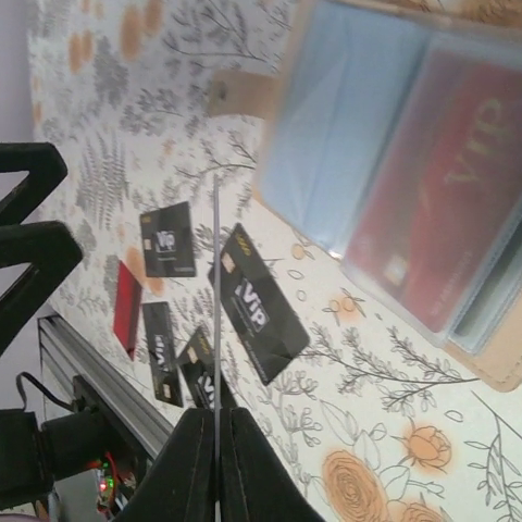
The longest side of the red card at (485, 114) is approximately 0.09 meters.
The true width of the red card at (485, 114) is 0.05 meters.
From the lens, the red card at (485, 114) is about 0.16 meters away.
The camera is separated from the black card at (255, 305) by 0.28 meters.
